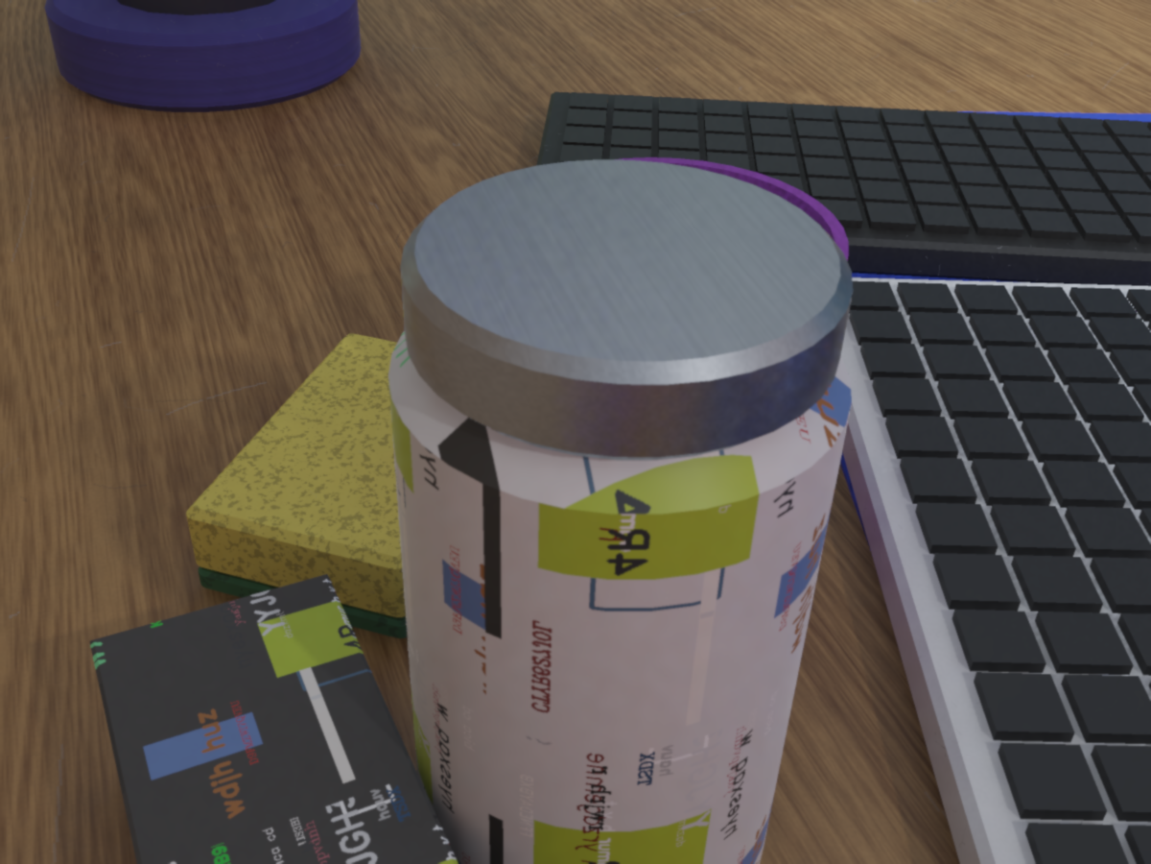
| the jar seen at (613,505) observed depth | 6.1 inches |
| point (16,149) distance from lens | 20.0 inches |
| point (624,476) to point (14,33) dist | 23.2 inches |
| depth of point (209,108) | 21.4 inches |
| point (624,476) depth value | 6.1 inches |
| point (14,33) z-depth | 24.5 inches |
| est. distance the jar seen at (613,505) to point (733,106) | 15.7 inches |
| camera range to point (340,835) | 7.9 inches |
